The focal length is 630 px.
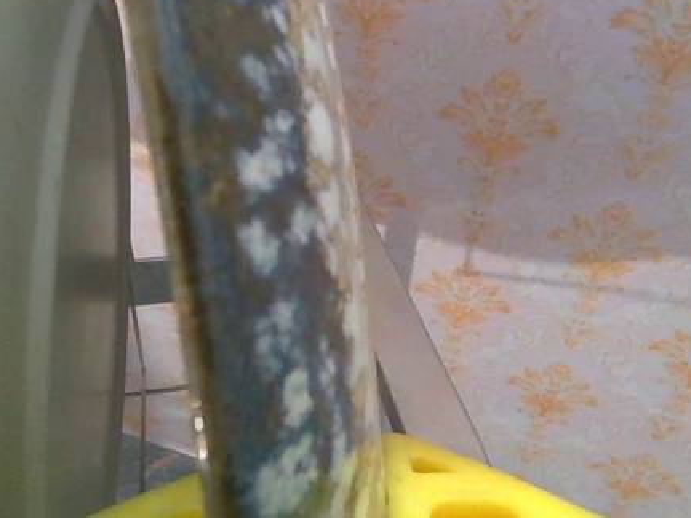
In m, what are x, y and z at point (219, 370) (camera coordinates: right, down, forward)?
(-0.009, 0.008, 0.043)

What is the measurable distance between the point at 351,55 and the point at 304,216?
290 mm

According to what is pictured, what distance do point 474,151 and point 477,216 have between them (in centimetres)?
4.2

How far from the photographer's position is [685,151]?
29.6 cm

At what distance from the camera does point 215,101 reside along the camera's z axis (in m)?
0.044

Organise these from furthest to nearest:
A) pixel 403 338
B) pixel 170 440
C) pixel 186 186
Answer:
pixel 170 440
pixel 403 338
pixel 186 186

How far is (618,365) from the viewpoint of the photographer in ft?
1.274

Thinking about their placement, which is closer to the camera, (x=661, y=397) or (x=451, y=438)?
(x=451, y=438)

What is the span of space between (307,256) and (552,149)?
29.4 centimetres

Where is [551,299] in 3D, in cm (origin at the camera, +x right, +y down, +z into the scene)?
(12.2, 2.4, 37.4)

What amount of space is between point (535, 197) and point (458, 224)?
47mm

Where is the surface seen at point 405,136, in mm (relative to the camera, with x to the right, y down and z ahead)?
(33, -67, 341)

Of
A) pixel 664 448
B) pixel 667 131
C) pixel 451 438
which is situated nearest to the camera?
pixel 451 438

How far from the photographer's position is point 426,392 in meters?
0.182

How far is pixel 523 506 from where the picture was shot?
70 mm

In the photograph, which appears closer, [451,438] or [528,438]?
[451,438]

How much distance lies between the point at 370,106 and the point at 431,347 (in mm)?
180

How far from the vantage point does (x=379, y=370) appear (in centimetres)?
19.0

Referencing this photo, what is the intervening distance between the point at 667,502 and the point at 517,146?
29.3 cm

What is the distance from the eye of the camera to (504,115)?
1.035 feet

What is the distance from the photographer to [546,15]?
0.917 feet

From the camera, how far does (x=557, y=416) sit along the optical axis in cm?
43.1

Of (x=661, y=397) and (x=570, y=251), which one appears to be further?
(x=661, y=397)
